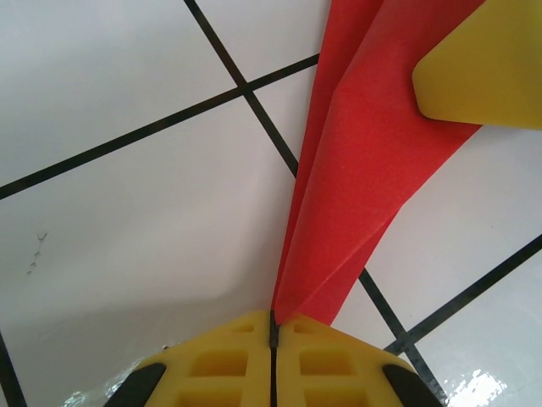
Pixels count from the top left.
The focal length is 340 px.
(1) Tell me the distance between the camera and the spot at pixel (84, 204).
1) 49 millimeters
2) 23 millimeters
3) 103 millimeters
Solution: 3
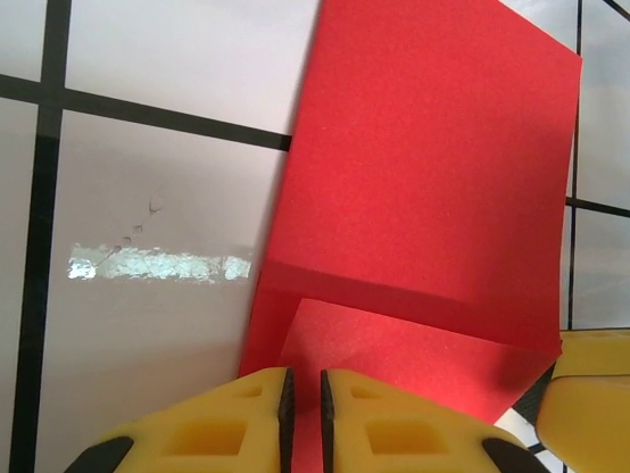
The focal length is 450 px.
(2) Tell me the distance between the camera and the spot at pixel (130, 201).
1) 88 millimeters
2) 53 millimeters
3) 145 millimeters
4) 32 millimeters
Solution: 1
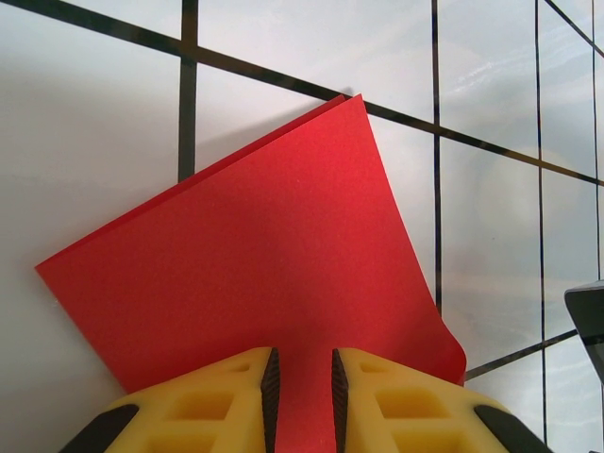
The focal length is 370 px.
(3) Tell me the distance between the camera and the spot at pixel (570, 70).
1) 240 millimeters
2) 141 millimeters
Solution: 1
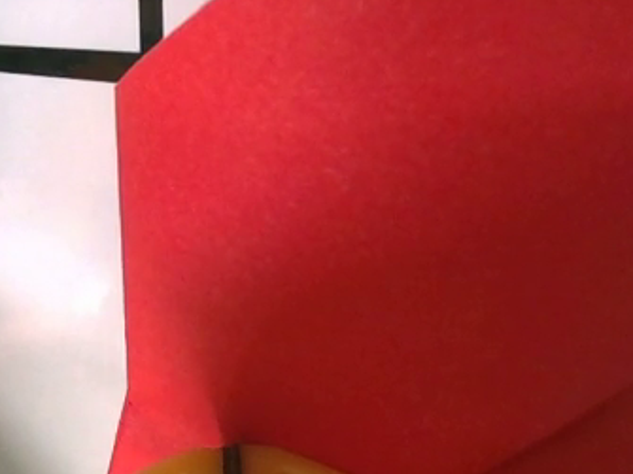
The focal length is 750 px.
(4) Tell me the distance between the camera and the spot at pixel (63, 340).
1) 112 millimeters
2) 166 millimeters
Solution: 1
